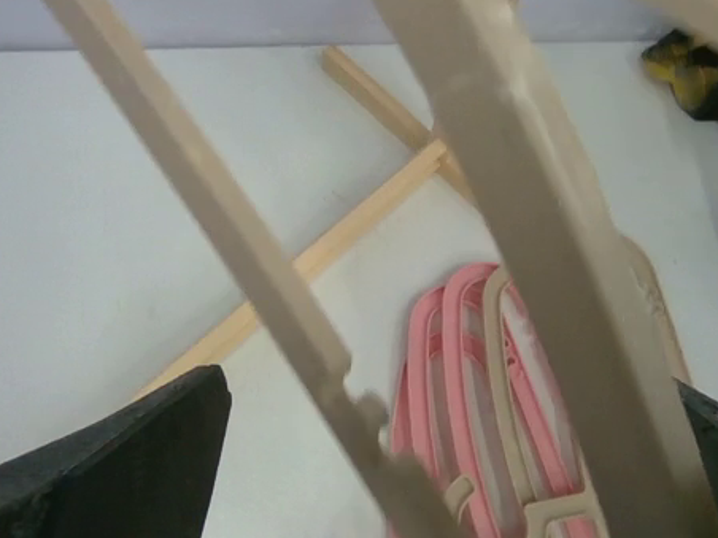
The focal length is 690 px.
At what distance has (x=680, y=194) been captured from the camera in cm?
58.9

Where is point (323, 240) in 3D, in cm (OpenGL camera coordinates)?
(-2.5, 2.1, -50.9)

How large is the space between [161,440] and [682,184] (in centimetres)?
58.7

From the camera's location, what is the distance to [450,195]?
0.573m

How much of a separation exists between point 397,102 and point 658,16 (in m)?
0.262

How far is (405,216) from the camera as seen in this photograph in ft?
1.851

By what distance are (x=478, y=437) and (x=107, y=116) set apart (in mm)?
390

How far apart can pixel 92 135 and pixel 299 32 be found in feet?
0.626

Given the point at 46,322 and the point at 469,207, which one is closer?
the point at 46,322

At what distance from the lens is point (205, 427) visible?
0.135m

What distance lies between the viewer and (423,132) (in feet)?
1.864

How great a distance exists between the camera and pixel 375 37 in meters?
0.619

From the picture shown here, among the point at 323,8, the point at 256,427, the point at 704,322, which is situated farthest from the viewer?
the point at 323,8

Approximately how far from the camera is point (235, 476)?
19.07 inches

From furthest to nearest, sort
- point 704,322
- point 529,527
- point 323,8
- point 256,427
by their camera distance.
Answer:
point 323,8 > point 704,322 > point 256,427 > point 529,527

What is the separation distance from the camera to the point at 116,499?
0.099 metres

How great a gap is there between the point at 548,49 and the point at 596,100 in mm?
67

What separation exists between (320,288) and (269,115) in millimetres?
160

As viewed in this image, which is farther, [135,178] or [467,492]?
[135,178]

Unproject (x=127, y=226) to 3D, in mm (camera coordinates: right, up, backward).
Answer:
(-175, 32, -548)

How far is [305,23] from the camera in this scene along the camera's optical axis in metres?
0.598

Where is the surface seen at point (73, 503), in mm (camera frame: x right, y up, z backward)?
(-35, -29, -87)
